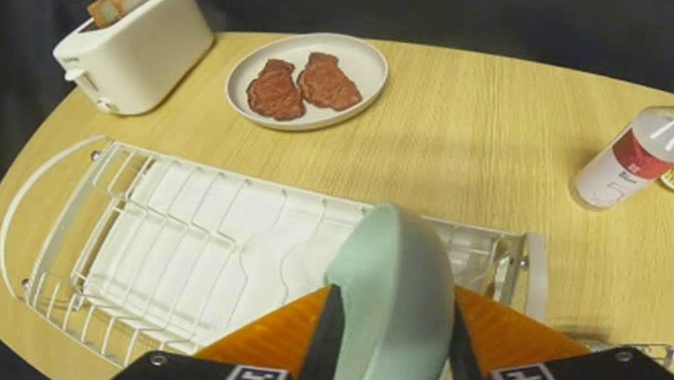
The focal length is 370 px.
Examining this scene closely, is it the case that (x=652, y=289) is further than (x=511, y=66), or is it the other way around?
(x=511, y=66)

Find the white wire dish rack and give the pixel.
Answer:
(189, 252)

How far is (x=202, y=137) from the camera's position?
44.2 cm

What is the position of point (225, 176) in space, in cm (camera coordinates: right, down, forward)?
(-12.3, -1.6, 39.7)

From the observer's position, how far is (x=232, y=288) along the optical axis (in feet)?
1.09

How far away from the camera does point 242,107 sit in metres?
0.44

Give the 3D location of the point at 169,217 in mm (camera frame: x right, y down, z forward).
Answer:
(-185, 37, 381)

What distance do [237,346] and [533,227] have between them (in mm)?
316

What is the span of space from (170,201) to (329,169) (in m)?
0.18

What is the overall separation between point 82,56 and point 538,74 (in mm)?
604

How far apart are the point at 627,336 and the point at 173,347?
1.443 feet

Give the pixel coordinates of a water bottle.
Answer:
(643,150)

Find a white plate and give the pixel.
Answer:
(307, 80)

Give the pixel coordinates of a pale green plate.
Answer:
(389, 309)

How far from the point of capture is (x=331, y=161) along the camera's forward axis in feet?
1.31

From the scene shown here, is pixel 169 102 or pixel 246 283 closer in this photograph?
pixel 246 283

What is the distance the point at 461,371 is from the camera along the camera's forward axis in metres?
0.10

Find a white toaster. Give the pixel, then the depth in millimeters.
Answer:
[135,49], 398 millimeters

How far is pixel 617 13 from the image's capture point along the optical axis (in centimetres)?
35.2

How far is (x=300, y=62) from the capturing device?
0.47 metres

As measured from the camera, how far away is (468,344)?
0.10 metres
